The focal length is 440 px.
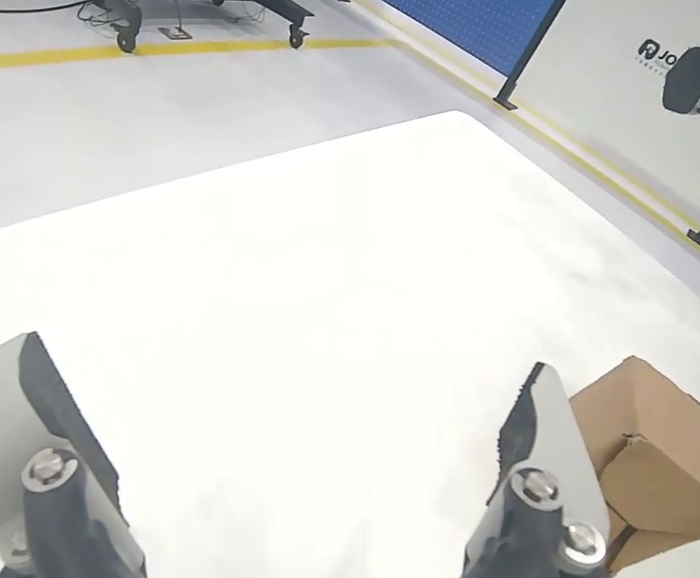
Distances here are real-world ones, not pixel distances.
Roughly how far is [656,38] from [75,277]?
9.936 feet

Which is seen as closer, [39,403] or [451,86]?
[39,403]

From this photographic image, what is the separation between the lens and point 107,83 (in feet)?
5.109

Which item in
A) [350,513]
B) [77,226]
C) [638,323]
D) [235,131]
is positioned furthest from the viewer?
[235,131]

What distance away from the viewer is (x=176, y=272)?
0.279 meters

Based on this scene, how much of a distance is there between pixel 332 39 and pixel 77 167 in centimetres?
197.9

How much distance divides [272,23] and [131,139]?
157.2 centimetres

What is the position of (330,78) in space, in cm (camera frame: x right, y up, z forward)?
(-10.2, 104.6, 229.6)

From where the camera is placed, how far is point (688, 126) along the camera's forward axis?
2455mm

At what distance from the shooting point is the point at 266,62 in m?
2.154

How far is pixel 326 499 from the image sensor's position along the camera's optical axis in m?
0.217

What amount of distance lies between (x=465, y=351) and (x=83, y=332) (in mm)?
263

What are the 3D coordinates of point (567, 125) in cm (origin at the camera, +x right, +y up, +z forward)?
(129.2, 96.5, 282.4)

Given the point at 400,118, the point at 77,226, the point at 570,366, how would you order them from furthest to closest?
the point at 400,118, the point at 570,366, the point at 77,226

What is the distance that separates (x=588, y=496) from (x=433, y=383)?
219 millimetres

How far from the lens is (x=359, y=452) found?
0.802ft

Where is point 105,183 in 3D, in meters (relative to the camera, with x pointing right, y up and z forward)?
(-0.686, 0.303, 1.194)

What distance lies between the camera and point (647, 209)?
2.641 metres

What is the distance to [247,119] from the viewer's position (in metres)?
1.724

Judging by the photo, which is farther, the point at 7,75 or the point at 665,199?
the point at 665,199

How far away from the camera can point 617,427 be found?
0.235 m

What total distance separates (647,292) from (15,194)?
1330 mm

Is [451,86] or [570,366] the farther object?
[451,86]
